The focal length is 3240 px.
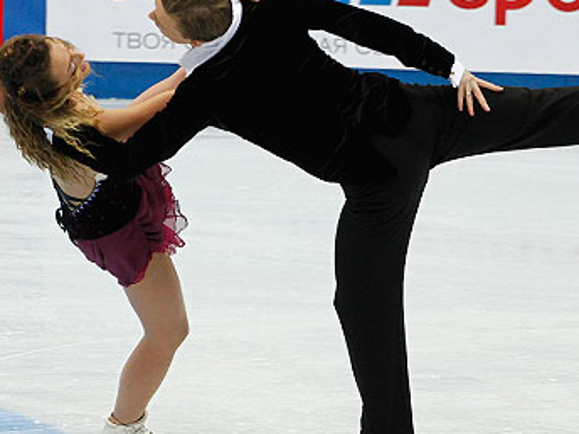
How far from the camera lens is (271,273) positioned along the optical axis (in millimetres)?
14800

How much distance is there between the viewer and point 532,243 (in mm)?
16602

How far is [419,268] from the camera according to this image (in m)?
15.2

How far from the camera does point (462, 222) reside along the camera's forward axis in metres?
17.9

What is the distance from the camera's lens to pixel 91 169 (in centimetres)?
808

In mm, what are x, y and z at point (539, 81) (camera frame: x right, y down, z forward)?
(2374, -1287, 30788)

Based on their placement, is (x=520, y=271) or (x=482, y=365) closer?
(x=482, y=365)

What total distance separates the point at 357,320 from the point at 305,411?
1960 millimetres

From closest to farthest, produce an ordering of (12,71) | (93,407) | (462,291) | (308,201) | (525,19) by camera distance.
1. (12,71)
2. (93,407)
3. (462,291)
4. (308,201)
5. (525,19)

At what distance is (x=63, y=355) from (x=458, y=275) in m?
3.72

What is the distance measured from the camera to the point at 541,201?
64.6 ft

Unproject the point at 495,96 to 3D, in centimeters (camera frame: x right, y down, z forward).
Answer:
(52, -30, 814)

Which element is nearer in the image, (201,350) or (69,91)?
(69,91)

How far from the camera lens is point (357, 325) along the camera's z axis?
832 centimetres

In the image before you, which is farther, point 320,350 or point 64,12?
point 64,12

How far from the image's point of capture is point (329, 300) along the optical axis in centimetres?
1368

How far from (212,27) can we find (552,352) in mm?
4407

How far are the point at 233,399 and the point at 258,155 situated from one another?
13.8 metres

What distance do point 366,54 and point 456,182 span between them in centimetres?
886

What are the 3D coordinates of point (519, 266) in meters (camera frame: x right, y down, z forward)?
(1.09, 0.23, 15.32)

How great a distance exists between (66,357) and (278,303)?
2140mm

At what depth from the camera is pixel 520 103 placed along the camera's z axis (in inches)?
317

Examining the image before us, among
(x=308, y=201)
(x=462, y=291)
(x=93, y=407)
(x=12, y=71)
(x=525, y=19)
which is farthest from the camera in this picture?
(x=525, y=19)
